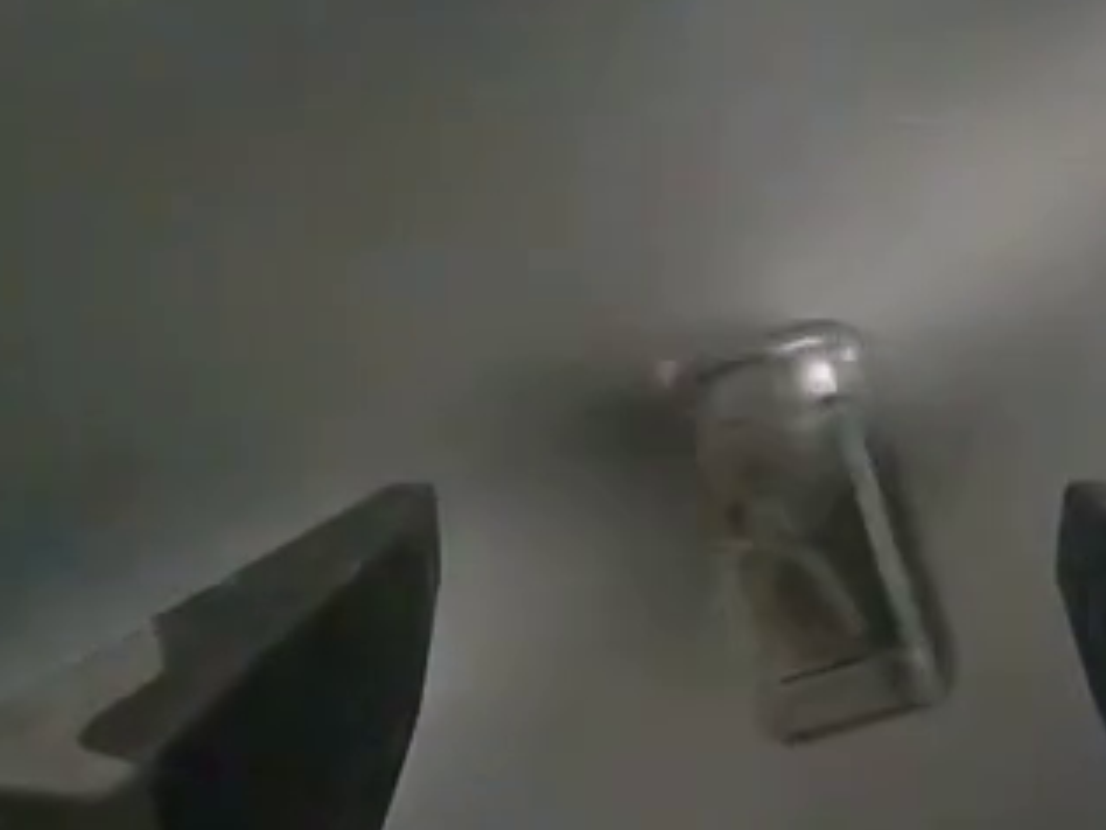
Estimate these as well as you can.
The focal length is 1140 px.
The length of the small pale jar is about 3.4 inches.
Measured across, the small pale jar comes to 1.6 inches.
